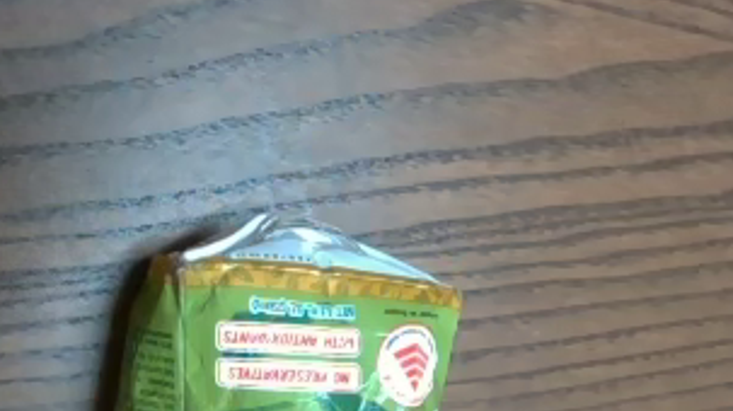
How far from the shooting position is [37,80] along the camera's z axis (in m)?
0.160

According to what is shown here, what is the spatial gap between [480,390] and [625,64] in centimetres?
9.8

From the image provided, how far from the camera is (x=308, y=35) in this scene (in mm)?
183

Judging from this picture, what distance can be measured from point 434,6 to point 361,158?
0.042 meters

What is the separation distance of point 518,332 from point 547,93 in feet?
0.206

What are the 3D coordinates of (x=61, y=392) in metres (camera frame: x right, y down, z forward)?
(-0.062, 0.038, 0.157)

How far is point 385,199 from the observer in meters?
0.188

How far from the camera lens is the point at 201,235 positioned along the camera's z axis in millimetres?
171

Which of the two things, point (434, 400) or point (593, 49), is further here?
point (593, 49)

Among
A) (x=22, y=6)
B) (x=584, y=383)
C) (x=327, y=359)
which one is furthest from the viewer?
(x=584, y=383)

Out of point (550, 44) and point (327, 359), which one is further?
point (550, 44)

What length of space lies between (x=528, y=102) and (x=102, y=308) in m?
0.116

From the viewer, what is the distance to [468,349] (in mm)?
194

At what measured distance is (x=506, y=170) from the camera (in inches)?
7.94

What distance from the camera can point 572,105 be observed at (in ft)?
0.692

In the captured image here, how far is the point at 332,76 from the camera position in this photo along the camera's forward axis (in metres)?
0.185

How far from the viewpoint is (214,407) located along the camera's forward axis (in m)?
0.128

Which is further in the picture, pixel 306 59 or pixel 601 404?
pixel 601 404

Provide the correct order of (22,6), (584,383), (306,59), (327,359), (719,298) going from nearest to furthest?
(327,359) < (22,6) < (306,59) < (584,383) < (719,298)

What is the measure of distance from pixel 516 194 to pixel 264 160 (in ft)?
0.217

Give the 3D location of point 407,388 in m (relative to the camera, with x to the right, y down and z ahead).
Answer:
(0.007, 0.032, 0.135)

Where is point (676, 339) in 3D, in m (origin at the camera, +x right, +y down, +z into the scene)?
(0.090, 0.039, 0.221)

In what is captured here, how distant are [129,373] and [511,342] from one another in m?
0.101
